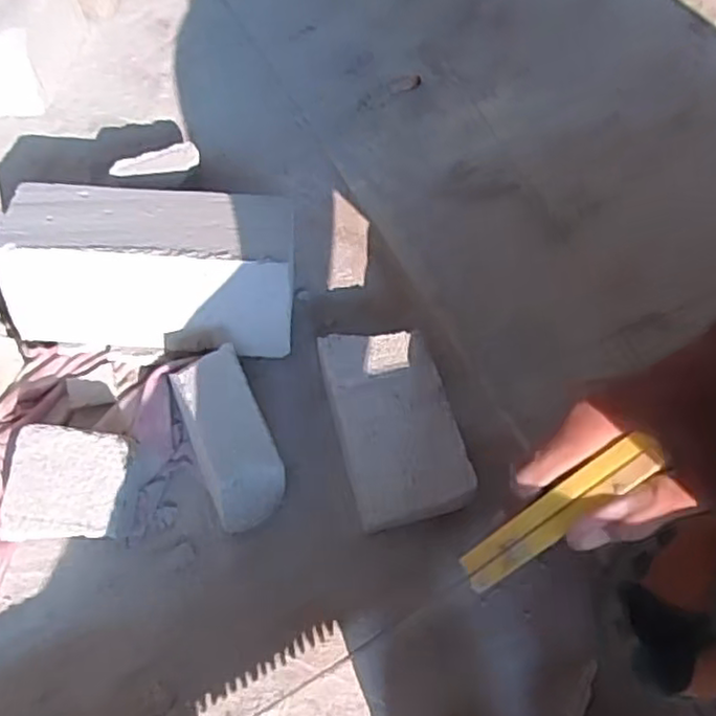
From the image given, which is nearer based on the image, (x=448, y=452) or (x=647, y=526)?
(x=647, y=526)

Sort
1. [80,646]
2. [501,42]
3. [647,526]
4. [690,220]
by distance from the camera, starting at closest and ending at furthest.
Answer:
[647,526]
[80,646]
[690,220]
[501,42]

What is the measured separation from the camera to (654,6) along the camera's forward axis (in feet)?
2.33

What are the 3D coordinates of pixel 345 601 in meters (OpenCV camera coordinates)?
(-0.009, 0.159, 0.460)

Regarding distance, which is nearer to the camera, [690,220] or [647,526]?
[647,526]

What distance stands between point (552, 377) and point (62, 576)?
0.38 m

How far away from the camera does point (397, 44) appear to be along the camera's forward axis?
2.204 feet

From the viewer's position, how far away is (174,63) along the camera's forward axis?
64.9cm

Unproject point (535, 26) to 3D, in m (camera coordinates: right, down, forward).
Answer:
(0.167, -0.314, 0.693)

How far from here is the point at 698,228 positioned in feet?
1.97

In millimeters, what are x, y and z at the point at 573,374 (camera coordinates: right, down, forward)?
(160, 13, 546)

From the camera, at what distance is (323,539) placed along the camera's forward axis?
46.5 centimetres

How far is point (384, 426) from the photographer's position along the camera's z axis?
0.47 meters

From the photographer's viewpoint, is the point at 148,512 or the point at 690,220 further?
the point at 690,220

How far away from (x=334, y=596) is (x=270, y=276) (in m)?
0.21

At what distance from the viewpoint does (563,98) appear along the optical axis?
65.1 cm

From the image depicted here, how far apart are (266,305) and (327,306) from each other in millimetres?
88

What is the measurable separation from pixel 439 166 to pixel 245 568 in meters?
0.38

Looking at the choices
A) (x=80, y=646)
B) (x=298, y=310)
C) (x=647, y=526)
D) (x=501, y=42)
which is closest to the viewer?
(x=647, y=526)

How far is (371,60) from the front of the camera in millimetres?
664

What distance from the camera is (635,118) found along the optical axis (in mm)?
643

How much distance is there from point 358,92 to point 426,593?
439 mm

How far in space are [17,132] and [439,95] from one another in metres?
0.38
